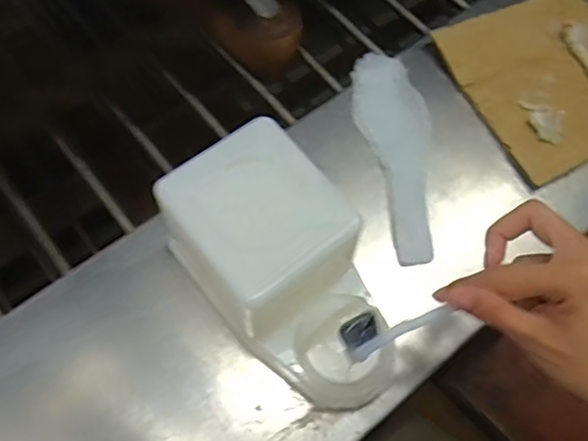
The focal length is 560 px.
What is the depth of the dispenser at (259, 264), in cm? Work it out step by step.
Opposite edges: (200, 152), (382, 392)
Physical span ≈ 21.2 cm
Apparent span = √((382 - 200)² + (392 - 152)²) = 301 px
Depth = focal length × physical span / apparent span = 560 × 21.2 / 301 = 39.4 cm
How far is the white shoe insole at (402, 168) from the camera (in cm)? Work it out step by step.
Opposite edges: (366, 53), (432, 260)
Physical span ≈ 19.1 cm
Apparent span = √((432 - 366)² + (260 - 53)²) = 217 px
Depth = focal length × physical span / apparent span = 560 × 19.1 / 217 = 49.3 cm
